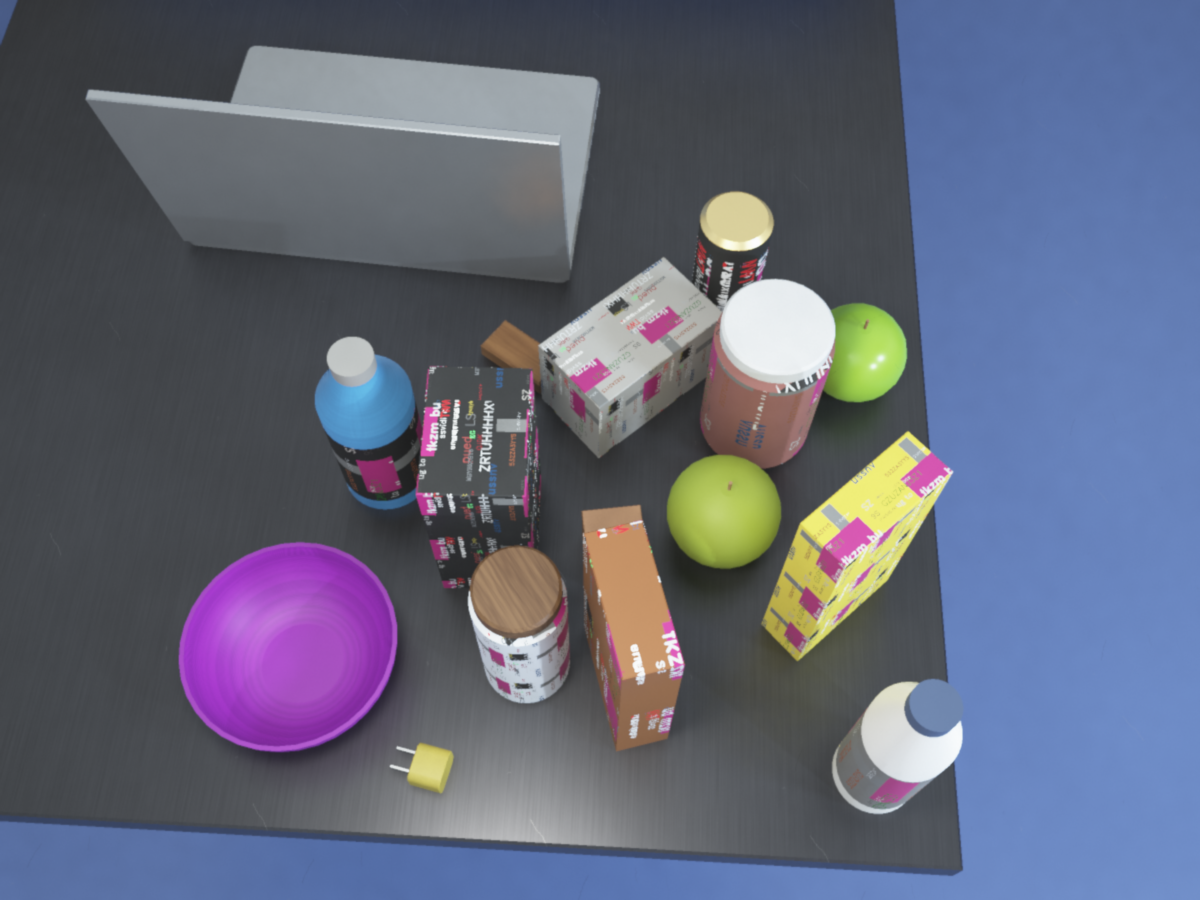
Input: Distance from the bottle located at (371, 423) to the jar located at (767, 371) (inches)? No need to be exact.
Output: 10 inches
Input: Find the distance between the point at (122, 173) and the box located at (628, 356). Use inches. No need to be exact.
Output: approx 20 inches
Input: How much larger is the depth of the point at (343, 253) than that of the jar located at (767, 371) (inches)? No need to be exact.
Output: Roughly 8 inches.
Input: Relative to the camera, is the point at (1017, 223) nearer than the box located at (628, 356)? Answer yes or no.
Output: No.
Input: Give an estimate of the distance between the point at (898, 409) and the point at (1017, 223). Use inches. No need to be exact.
Output: Estimated: 43 inches.
Input: I want to know how far the bottle located at (371, 423) is from the camera. Use inches. No need to be exact.
Output: I'd estimate 32 inches.
Input: What's the distance to the point at (898, 409) from the camera position (inches)? No need to be exact.
Output: That's 38 inches.
